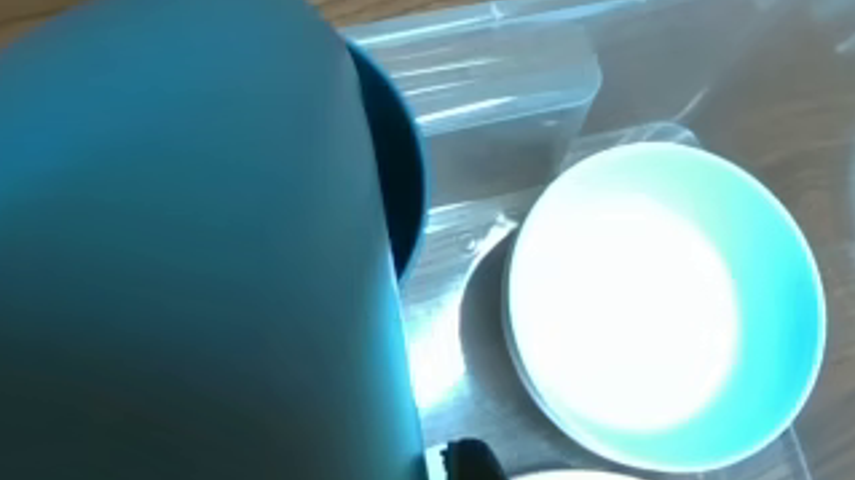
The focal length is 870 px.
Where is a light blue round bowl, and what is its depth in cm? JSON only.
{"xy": [666, 293], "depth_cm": 36.1}
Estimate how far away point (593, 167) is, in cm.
33.6
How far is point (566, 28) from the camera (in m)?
0.284
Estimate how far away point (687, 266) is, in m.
0.361
